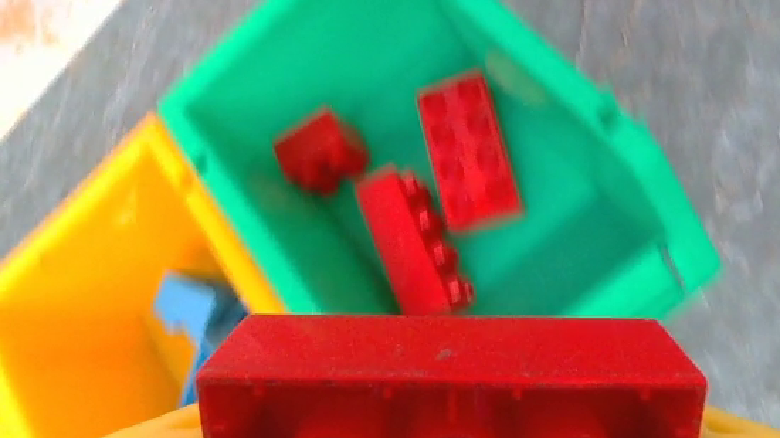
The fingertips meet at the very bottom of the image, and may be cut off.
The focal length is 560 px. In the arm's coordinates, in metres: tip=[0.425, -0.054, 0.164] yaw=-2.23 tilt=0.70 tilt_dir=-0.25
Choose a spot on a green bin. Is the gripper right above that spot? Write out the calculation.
Green bin: at (567, 233)
Going straight down, the gripper lands at: (462, 427)
Gap right in the picture ≈ 0.000 m
Gap up in the picture ≈ 0.054 m
Picture right, in the arm's axes = (cos(yaw), sin(yaw)) = (cos(-2.23), sin(-2.23)) = (-0.612, -0.790)
Picture up, in the arm's axes = (-sin(yaw), cos(yaw)) = (0.790, -0.612)
Move = gap right * picture right + gap up * picture up = 0.000 * (-0.612, -0.790) + 0.054 * (0.790, -0.612) = (0.043, -0.033) m
Goal = tip + move = (0.425, -0.054) + (0.043, -0.033) = (0.468, -0.087) m
Distance to move = sqrt(0.043^2 + (-0.033)^2) = 0.054 m
Lined up (within 0.02 m)? 0.054 >= 0.02, so no
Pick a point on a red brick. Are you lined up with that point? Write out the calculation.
Red brick: at (451, 430)
Going straight down, the gripper lands at: (462, 427)
Gap right in the picture ≈ 0.010 m
Gap up in the picture ≈ 0.007 m
Picture right, in the arm's axes = (cos(yaw), sin(yaw)) = (cos(-2.23), sin(-2.23)) = (-0.612, -0.790)
Picture up, in the arm's axes = (-sin(yaw), cos(yaw)) = (0.790, -0.612)
Move = gap right * picture right + gap up * picture up = 0.010 * (-0.612, -0.790) + 0.007 * (0.790, -0.612) = (-0.001, -0.012) m
Goal = tip + move = (0.425, -0.054) + (-0.001, -0.012) = (0.424, -0.066) m
Distance to move = sqrt((-0.001)^2 + (-0.012)^2) = 0.012 m
Lined up (within 0.02 m)? 0.012 < 0.02, so yes
